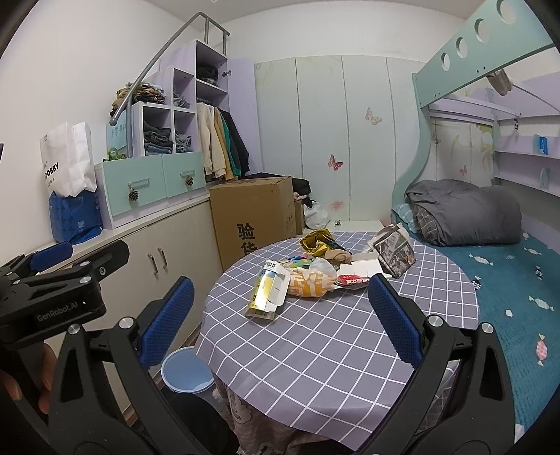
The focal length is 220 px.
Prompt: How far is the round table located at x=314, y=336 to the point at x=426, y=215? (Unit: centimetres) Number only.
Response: 116.4

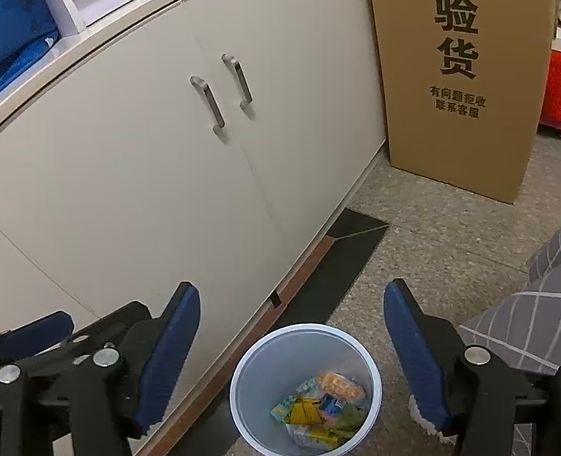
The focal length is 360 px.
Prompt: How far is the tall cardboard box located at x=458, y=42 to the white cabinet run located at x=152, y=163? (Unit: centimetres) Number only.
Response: 69.7

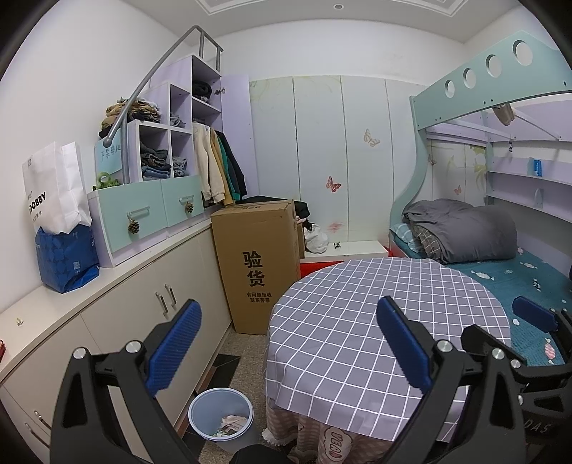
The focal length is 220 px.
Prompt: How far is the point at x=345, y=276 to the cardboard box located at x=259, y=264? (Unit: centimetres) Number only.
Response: 68.6

